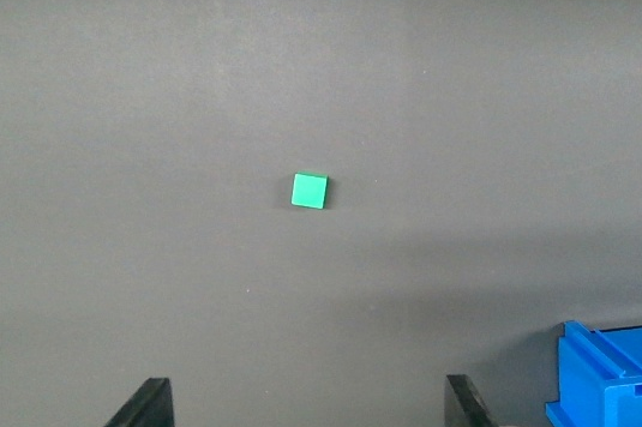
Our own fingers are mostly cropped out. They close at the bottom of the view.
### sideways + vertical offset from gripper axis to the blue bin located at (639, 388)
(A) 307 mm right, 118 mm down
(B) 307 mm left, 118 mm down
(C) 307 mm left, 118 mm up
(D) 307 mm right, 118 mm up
A

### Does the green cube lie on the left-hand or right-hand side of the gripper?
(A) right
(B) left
B

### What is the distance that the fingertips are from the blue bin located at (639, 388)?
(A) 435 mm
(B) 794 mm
A

